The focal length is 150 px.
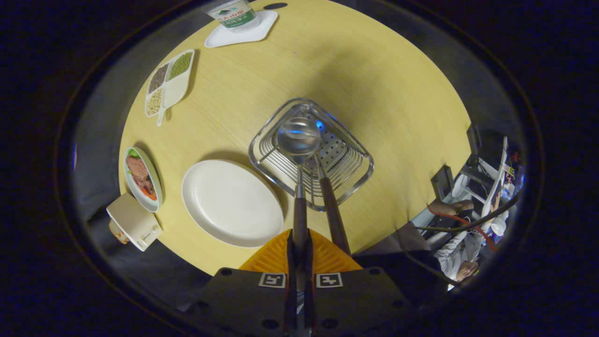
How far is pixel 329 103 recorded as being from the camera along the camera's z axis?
191mm

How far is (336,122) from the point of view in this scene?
19.7 centimetres

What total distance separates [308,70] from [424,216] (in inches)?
37.44

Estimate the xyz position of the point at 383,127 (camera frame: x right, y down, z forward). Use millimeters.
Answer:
(120, -82, 200)

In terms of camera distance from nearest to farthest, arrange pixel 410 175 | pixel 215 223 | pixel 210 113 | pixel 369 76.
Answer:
pixel 369 76
pixel 210 113
pixel 410 175
pixel 215 223

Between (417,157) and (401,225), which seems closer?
(417,157)

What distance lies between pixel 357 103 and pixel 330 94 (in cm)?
4.2

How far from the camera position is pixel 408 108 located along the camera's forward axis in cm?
18.4

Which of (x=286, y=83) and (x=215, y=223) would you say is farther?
(x=215, y=223)

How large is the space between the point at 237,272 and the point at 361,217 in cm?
24.6

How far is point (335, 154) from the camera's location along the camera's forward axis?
215mm

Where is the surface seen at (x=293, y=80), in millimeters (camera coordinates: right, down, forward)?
(-15, -155, 180)

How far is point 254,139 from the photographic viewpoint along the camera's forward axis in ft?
0.701

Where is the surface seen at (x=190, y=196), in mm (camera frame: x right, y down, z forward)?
(-218, 49, 235)

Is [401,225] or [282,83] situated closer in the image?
[282,83]

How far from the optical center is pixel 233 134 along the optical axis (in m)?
0.212

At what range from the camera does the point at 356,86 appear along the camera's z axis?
0.179m

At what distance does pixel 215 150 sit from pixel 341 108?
0.211 m

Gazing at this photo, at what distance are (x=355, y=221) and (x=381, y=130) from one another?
188 millimetres

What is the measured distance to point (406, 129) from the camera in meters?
0.197

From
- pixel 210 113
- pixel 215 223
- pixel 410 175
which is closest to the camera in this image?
pixel 210 113

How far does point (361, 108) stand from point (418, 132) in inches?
4.56

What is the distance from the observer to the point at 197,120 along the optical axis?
0.202 m
